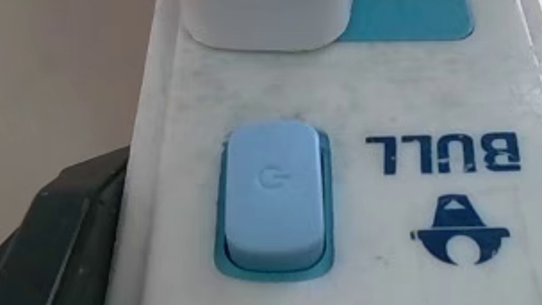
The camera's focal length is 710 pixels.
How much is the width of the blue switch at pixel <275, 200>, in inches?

0.5 in

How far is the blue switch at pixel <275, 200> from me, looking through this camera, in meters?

0.079 m

